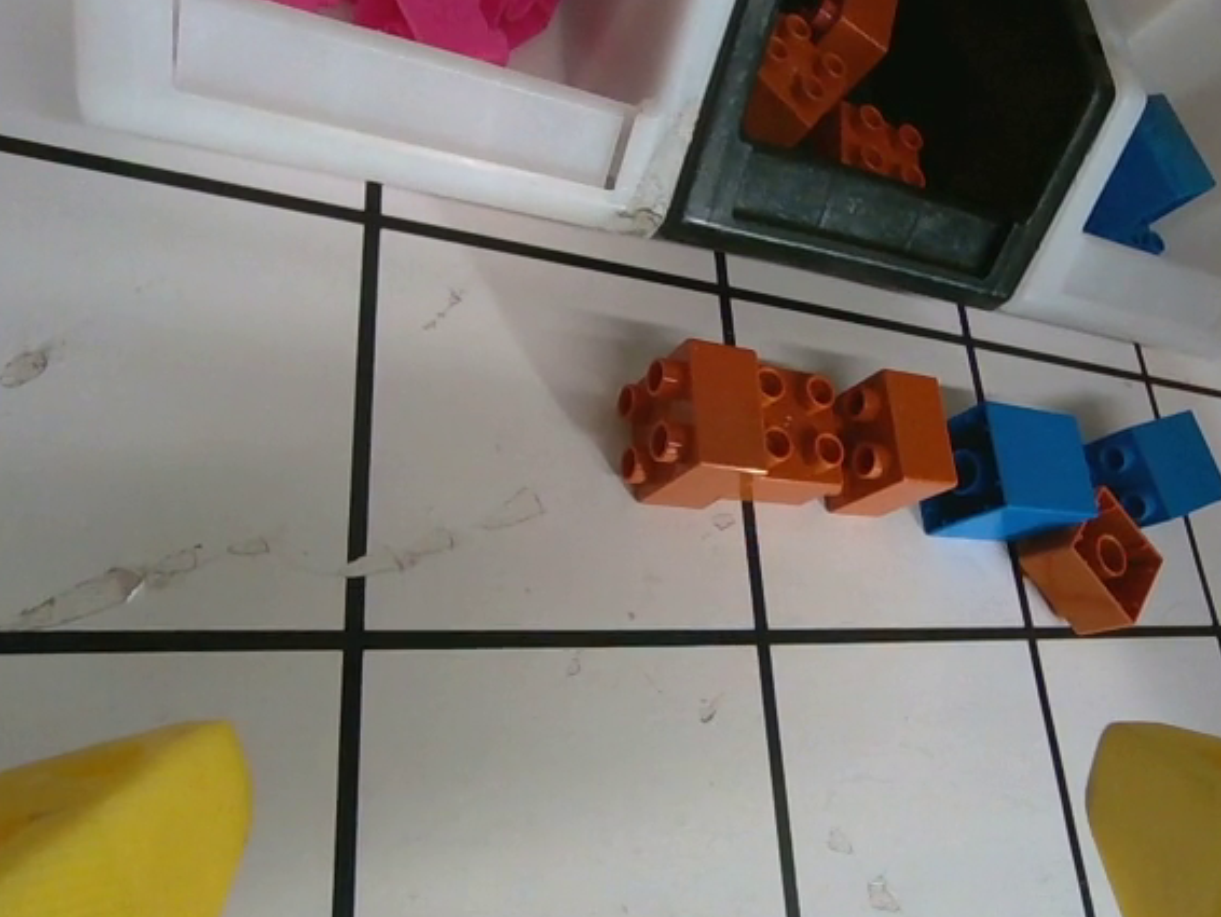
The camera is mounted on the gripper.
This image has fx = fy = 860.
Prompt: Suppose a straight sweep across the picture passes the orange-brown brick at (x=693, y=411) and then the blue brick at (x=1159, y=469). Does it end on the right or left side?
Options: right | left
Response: right

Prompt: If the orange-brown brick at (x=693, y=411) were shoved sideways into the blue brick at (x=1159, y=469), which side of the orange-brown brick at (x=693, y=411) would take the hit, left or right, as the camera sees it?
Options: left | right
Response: right

